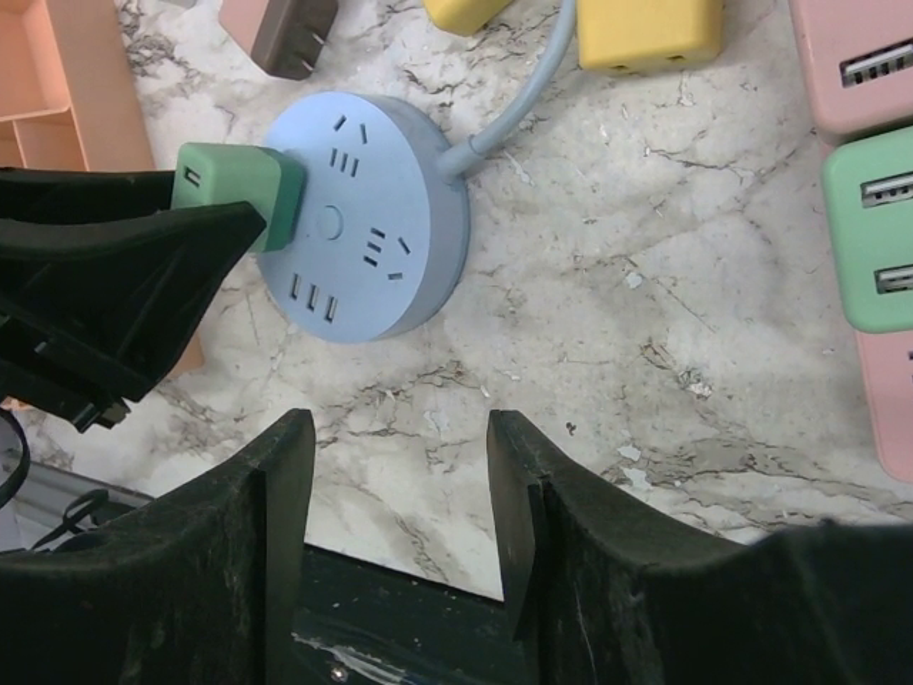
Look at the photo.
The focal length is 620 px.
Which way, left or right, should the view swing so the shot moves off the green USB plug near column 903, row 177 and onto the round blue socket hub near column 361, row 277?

left

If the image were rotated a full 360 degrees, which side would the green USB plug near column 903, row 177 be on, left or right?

right

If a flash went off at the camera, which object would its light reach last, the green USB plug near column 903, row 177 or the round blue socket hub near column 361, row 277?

the round blue socket hub

